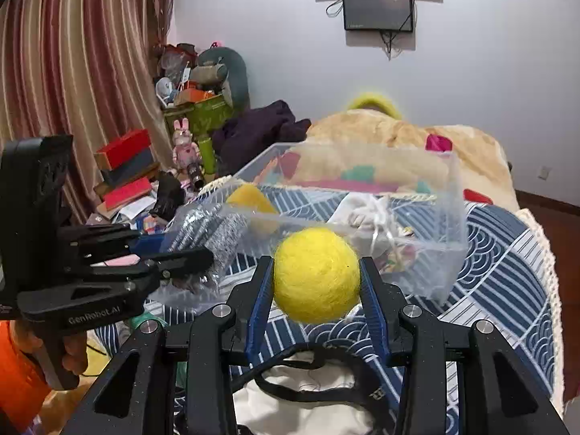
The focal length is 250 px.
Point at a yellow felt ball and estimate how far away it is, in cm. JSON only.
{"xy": [315, 264], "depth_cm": 10.6}
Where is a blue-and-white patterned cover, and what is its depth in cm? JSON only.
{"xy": [498, 286], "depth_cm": 18.2}
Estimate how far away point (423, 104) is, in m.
1.33
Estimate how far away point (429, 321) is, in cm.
6.8
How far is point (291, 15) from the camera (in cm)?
127.0
